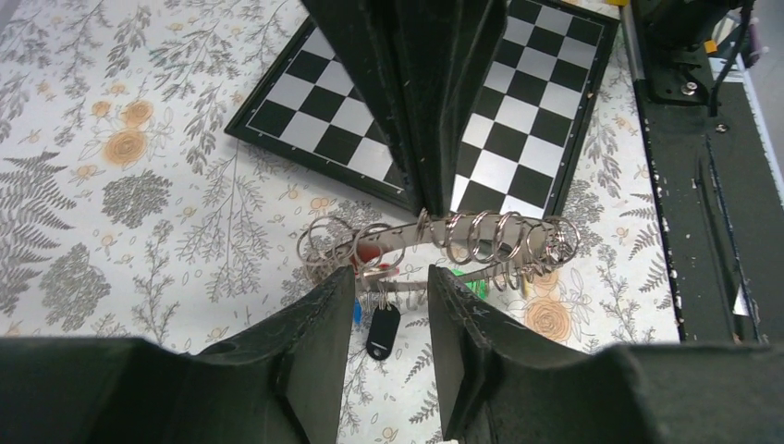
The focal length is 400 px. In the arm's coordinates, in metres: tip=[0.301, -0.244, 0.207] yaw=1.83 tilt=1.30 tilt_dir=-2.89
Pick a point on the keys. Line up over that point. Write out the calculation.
Keys: at (382, 332)
Spot straight below the gripper: (388, 345)
Gap right in the picture ~ -0.006 m
Gap up in the picture ~ 0.010 m
Picture right, in the arm's axes = (cos(yaw), sin(yaw)) = (cos(1.83), sin(1.83)) = (-0.256, 0.967)
Picture up, in the arm's axes = (-sin(yaw), cos(yaw)) = (-0.967, -0.256)
Move = gap right * picture right + gap up * picture up = -0.006 * (-0.256, 0.967) + 0.010 * (-0.967, -0.256) = (-0.008, -0.008) m
Target = tip + move = (0.301, -0.244) + (-0.008, -0.008) = (0.293, -0.252) m
Length of the move = sqrt((-0.008)**2 + (-0.008)**2) = 0.011 m
Lined up already (within 0.02 m)? 0.011 < 0.02, so yes
